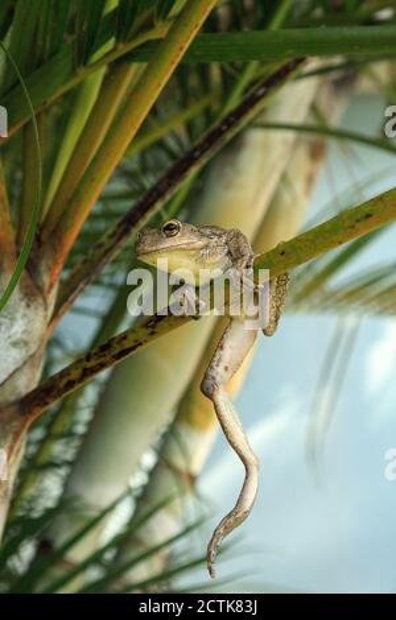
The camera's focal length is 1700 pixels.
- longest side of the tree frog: 9.5 cm
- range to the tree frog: 44.6 cm
